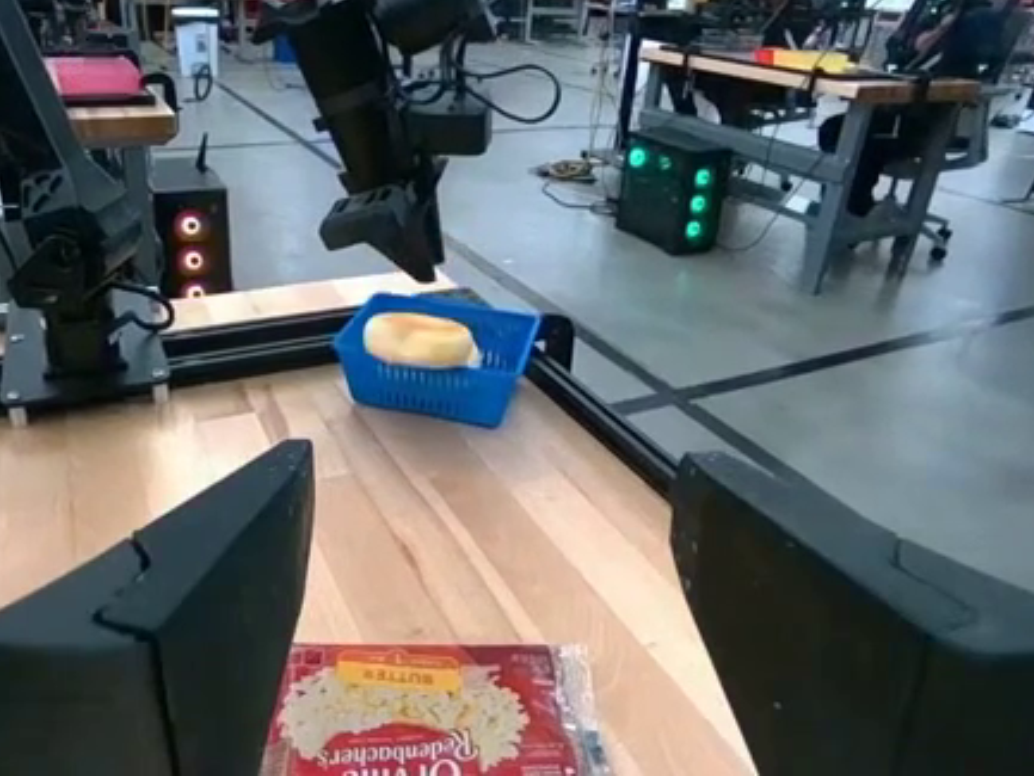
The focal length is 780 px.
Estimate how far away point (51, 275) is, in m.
0.584
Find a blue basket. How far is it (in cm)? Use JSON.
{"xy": [464, 395], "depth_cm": 62.3}
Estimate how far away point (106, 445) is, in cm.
58.3
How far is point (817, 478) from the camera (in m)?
2.032
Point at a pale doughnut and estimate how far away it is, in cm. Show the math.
Location: (411, 337)
Edge pixels: (364, 340), (474, 340)
Apparent size = 474 - 364 = 110 px
Real size ≈ 8.9 cm
Distance from the camera = focal length · real size / apparent size = 780 · 8.9 / 110 = 63.1 cm
